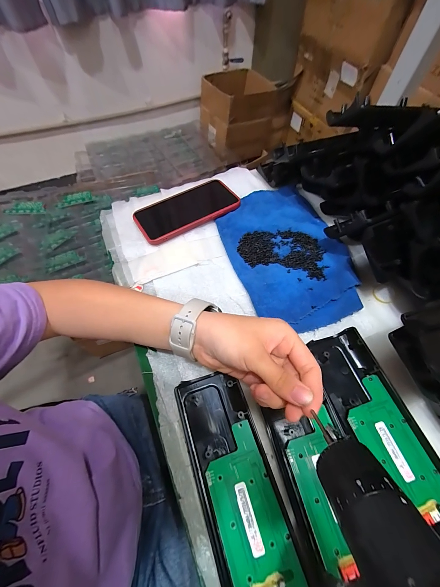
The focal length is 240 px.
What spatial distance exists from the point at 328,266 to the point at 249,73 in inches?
59.89

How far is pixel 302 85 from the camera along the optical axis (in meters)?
1.390

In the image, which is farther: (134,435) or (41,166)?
(41,166)

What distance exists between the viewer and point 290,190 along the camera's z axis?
16.79 inches

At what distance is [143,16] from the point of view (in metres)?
1.049

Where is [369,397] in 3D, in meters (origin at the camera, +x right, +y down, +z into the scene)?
(0.159, 0.110, 0.260)

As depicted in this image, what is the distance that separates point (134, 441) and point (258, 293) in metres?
0.296

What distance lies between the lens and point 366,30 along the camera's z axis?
1.061 meters

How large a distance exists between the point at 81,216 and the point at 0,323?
0.655 m

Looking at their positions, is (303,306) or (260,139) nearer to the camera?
(303,306)

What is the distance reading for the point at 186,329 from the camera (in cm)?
22.1

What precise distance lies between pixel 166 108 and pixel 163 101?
37 mm

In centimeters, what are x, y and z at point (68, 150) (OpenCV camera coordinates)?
(-81.4, -76.9, 132.0)

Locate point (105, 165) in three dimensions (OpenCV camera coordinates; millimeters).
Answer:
(-619, -692, 1324)

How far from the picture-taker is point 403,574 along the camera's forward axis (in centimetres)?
8.5

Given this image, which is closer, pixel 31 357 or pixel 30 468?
pixel 30 468

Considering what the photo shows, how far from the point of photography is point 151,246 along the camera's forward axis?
1.204 feet

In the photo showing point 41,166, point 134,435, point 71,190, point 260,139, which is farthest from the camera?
point 260,139

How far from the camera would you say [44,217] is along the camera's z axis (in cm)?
76.5

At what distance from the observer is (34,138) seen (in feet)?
4.078

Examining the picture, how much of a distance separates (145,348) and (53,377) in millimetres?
1002

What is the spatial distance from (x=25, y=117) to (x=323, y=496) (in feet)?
5.672

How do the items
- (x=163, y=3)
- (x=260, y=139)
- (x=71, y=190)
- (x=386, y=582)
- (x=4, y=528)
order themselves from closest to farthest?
(x=386, y=582), (x=4, y=528), (x=71, y=190), (x=163, y=3), (x=260, y=139)
